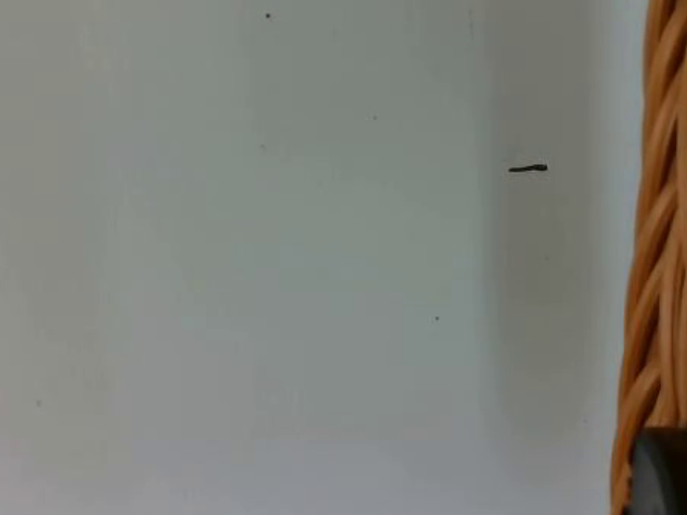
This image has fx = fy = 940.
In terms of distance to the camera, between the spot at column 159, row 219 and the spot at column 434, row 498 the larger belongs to the spot at column 434, row 498.
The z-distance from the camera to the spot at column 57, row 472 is 10.4 inches.
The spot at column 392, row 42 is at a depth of 10.7 inches.
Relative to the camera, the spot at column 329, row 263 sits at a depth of 11.0 inches.
